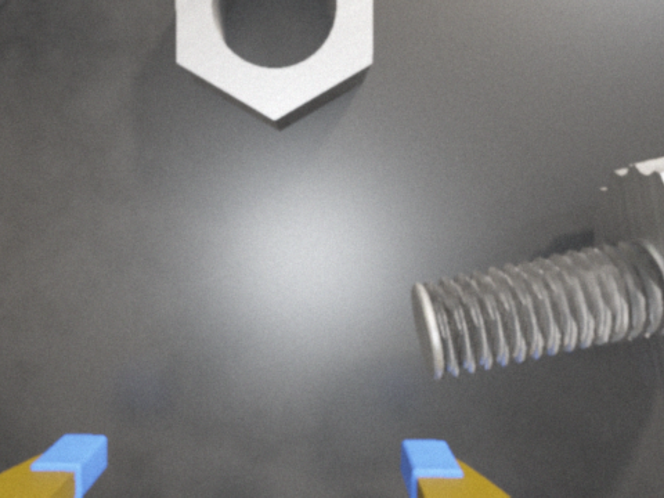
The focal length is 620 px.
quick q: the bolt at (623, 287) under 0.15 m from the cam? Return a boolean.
true
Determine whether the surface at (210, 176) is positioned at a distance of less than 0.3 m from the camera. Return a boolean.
true
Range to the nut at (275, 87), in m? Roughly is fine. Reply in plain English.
0.12 m, roughly.
